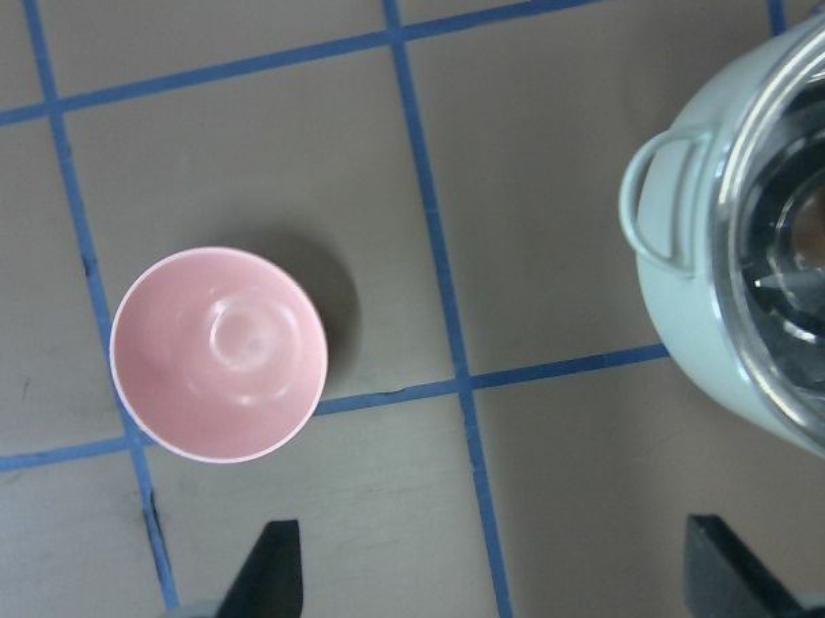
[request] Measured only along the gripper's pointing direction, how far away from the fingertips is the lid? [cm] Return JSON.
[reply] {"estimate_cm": 22.5}
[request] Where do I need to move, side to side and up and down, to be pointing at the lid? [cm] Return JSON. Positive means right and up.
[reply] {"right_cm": 19.9, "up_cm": 9.4}
